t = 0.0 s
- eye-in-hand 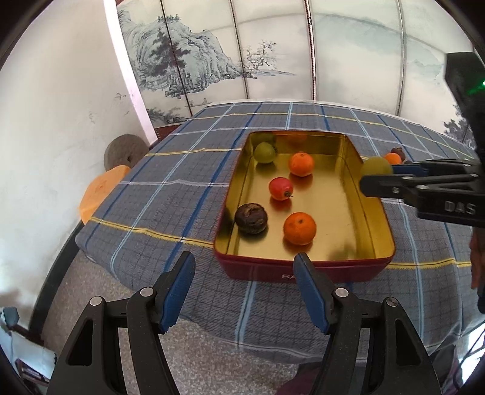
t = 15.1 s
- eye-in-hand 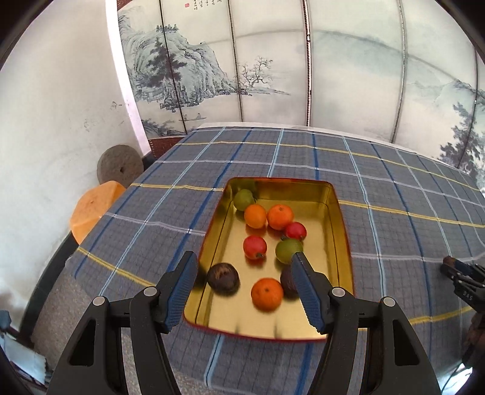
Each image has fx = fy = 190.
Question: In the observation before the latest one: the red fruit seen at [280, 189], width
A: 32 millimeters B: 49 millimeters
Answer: A: 32 millimeters

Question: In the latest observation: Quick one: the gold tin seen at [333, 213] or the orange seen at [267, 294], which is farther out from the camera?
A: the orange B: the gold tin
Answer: B: the gold tin

